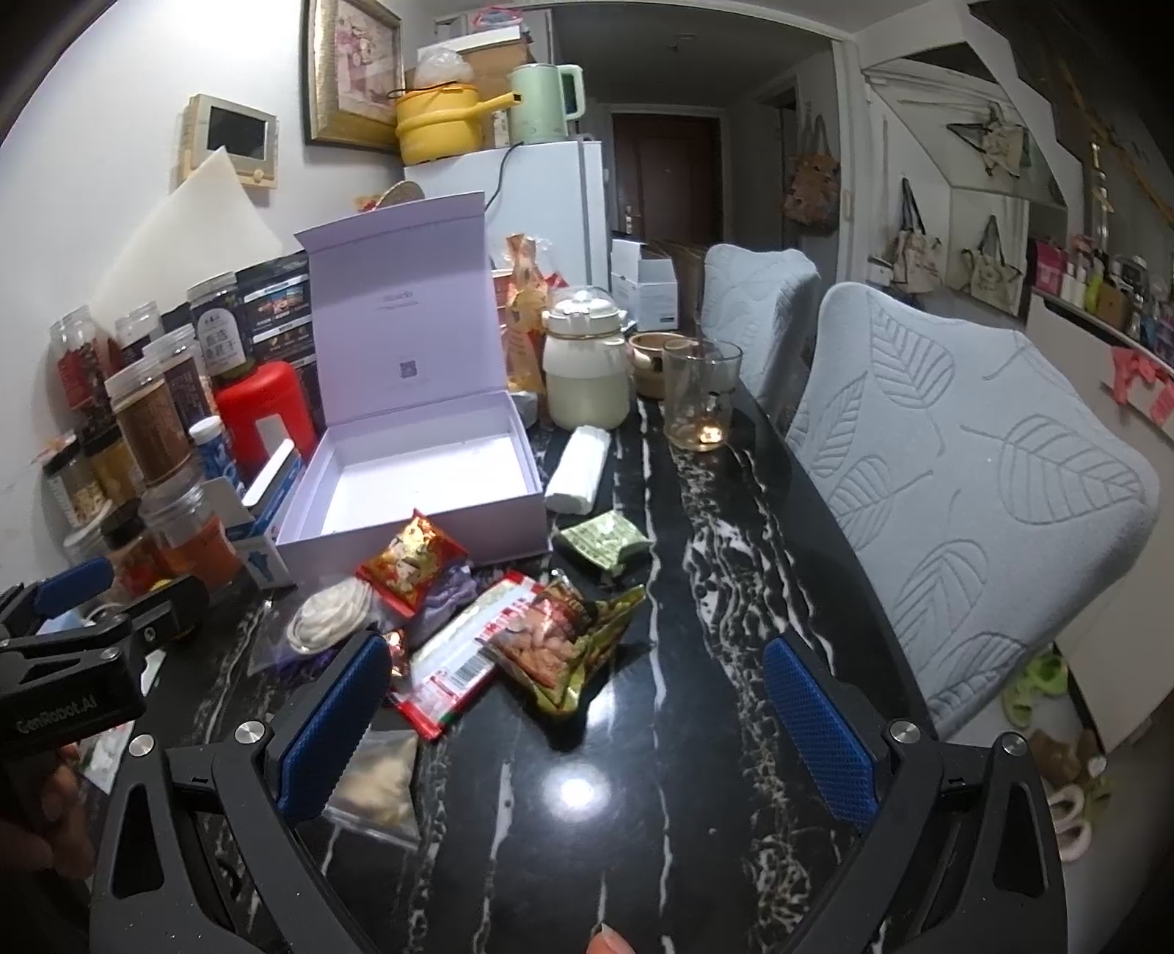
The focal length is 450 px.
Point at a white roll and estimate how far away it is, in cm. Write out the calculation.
Pixel: (580, 470)
Endpoints: (558, 465), (601, 477)
Size in the image = √((601 − 558)² + (477 − 465)²) = 45 px
Actual size ≈ 4.2 cm
Distance = focal length × actual size ÷ size in the image = 450 × 4.2 ÷ 45 = 42.0 cm
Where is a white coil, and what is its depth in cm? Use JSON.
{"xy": [327, 613], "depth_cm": 27.8}
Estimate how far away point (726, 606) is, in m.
0.306
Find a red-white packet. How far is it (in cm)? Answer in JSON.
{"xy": [456, 665], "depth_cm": 26.6}
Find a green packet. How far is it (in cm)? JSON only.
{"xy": [602, 544], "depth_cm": 34.4}
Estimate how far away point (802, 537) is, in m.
0.359
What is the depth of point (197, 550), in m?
0.288
